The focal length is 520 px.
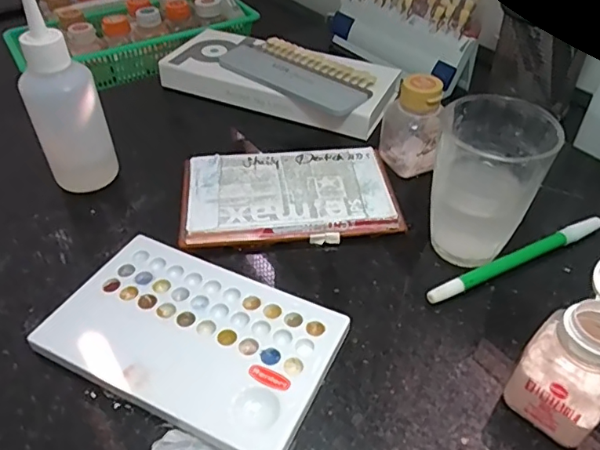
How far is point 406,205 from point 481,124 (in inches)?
3.31

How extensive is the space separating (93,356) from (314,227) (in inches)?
6.14

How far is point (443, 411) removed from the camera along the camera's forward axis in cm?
26.5

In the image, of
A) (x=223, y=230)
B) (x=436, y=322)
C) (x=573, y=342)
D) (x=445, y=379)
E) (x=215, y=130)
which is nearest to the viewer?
(x=573, y=342)

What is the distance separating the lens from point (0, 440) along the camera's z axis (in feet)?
0.827

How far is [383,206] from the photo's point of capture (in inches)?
14.13

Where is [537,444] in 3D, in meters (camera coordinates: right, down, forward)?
(0.116, 0.107, 0.252)

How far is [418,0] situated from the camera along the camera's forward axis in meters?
0.501

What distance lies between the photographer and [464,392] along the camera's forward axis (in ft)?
0.894

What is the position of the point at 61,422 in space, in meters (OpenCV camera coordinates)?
(-0.120, 0.099, 0.260)

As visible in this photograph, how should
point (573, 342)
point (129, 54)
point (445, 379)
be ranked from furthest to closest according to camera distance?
point (129, 54), point (445, 379), point (573, 342)

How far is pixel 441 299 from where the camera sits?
311 mm

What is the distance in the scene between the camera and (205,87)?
477mm

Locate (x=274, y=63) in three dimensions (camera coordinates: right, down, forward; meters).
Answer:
(-0.024, -0.148, 0.472)

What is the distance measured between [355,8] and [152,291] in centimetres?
39.8

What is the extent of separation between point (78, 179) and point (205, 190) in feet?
0.308

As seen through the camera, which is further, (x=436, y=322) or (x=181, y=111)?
(x=181, y=111)

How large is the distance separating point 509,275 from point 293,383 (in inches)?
6.31

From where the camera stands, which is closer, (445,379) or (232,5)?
(445,379)

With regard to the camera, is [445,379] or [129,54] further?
[129,54]

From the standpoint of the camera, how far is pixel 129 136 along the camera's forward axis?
0.438 m

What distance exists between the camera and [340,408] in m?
0.265

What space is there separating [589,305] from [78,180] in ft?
1.090
